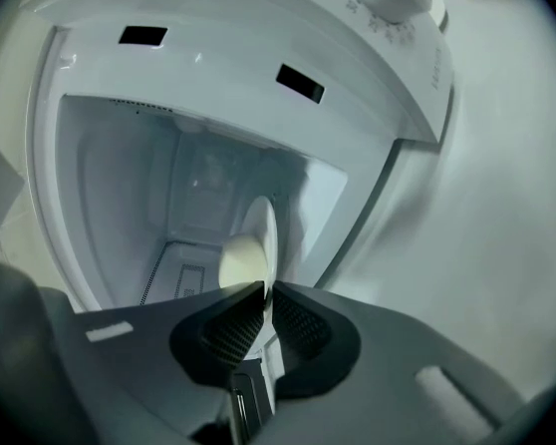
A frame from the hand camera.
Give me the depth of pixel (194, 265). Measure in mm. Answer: Around 335mm.
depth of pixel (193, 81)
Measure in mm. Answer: Estimated at 42mm.
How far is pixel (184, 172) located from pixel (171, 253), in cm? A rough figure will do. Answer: About 20cm, straight-line.
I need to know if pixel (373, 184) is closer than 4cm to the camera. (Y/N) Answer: N
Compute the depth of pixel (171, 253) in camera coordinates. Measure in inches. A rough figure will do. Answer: It's about 13in away.
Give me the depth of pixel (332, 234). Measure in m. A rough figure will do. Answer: Depth: 0.11m.
